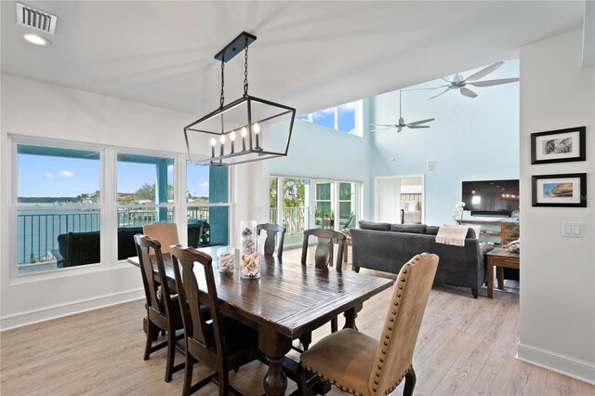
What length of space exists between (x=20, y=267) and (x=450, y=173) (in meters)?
8.49

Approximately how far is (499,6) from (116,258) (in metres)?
4.70

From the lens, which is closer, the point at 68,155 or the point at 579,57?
the point at 579,57

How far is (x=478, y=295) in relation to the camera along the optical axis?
3971 mm

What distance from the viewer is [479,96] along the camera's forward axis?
722 cm

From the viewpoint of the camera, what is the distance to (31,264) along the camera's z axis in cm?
334

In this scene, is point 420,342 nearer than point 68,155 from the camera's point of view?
Yes

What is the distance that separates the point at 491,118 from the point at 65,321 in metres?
8.82

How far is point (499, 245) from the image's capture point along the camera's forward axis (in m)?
6.64

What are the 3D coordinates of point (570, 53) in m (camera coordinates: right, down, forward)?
(2.08, -1.10, 2.23)

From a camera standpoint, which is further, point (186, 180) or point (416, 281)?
point (186, 180)

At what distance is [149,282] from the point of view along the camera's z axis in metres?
2.38

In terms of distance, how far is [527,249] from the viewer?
244 cm

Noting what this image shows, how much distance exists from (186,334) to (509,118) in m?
7.94

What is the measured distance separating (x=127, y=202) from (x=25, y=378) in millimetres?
2236

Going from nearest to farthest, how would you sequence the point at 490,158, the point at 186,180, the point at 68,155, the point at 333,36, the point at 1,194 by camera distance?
the point at 333,36
the point at 1,194
the point at 68,155
the point at 186,180
the point at 490,158

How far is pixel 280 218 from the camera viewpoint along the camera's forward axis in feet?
23.2

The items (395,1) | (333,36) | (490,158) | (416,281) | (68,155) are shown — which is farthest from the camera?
(490,158)

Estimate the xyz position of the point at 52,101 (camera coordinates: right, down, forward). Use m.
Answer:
(-2.79, -1.10, 3.33)

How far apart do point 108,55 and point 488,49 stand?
337cm

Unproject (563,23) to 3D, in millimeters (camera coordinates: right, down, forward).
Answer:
(1944, -1272, 2135)

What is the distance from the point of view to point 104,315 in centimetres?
342

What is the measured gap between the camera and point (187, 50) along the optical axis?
2.56 metres
